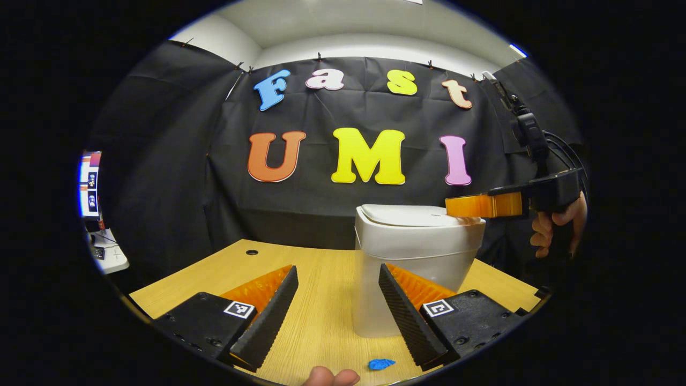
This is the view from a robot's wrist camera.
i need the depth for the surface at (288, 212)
744 millimeters.
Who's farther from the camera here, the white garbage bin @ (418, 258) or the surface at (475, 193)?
The surface at (475, 193).
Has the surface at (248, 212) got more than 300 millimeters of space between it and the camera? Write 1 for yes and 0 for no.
1
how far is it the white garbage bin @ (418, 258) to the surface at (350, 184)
582 millimeters.
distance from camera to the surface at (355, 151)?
736 millimeters.
